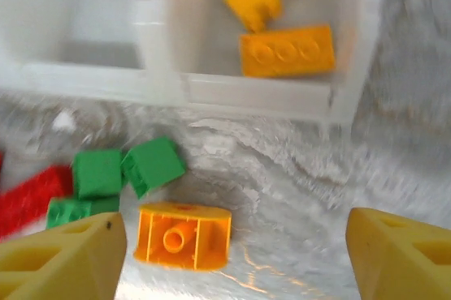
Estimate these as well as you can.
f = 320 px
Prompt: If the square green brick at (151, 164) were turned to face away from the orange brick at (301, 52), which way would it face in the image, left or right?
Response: left

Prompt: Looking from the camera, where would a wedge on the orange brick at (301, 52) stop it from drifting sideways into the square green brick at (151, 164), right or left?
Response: left

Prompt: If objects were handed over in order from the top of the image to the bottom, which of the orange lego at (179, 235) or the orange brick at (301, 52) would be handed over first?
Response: the orange brick

